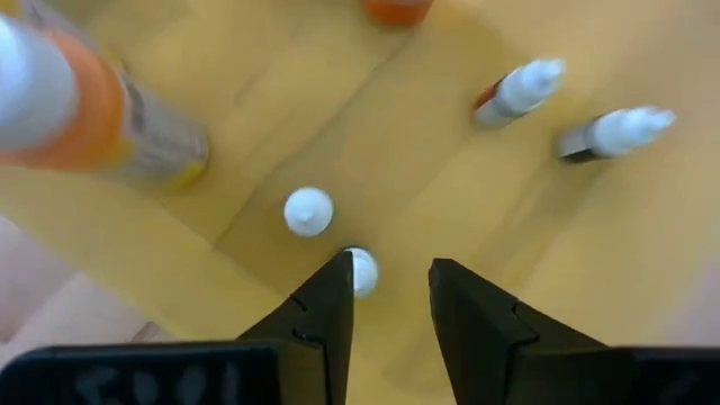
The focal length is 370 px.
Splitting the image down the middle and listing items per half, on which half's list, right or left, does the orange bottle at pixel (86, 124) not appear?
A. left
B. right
B. right
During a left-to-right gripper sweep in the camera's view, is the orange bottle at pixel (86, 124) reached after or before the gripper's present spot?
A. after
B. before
B. before
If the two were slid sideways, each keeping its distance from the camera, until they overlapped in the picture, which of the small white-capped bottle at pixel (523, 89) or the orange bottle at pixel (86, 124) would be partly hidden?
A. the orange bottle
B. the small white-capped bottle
B. the small white-capped bottle
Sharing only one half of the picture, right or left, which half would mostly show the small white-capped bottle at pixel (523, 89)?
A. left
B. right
B. right
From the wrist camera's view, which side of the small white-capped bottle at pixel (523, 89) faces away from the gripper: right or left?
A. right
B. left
A. right
